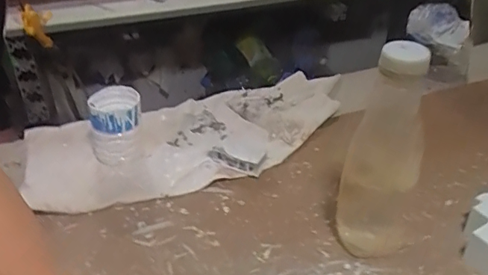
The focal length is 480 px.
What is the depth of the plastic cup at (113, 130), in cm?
63.6
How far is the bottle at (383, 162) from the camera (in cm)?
46.9
